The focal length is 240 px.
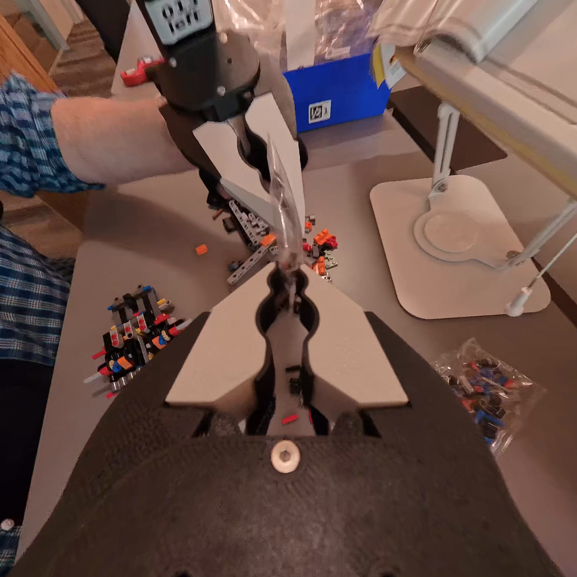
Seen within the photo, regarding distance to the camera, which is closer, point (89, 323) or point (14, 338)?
point (14, 338)

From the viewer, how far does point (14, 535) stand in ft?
0.766

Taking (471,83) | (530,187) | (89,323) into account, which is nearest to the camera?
(471,83)

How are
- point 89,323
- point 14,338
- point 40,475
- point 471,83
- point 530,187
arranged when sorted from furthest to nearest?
1. point 530,187
2. point 89,323
3. point 14,338
4. point 40,475
5. point 471,83

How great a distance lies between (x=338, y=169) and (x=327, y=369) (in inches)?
16.20

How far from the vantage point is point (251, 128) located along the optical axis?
6.61 inches

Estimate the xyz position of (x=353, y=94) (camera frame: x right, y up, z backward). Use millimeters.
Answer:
(113, 337, -424)

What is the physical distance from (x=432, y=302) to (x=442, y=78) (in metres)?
0.212

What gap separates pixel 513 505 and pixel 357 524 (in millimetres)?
32

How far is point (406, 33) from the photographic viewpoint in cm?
23.0

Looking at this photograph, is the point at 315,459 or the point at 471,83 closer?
the point at 315,459

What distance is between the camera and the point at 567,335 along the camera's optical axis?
0.844 feet

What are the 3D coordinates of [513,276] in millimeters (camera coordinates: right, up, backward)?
(268, 14, -290)

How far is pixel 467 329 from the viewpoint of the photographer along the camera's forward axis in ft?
0.885

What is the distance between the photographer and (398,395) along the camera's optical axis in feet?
0.214

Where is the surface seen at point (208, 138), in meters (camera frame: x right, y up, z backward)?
(-0.056, 0.104, -0.169)

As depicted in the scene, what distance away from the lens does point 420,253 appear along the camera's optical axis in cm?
31.7

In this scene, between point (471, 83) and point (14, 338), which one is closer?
point (471, 83)

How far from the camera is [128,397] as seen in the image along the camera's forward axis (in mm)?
64

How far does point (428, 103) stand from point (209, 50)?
1.590ft

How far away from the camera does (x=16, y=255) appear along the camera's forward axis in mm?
307

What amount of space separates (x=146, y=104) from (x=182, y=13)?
0.157 metres

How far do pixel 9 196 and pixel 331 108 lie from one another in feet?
8.167
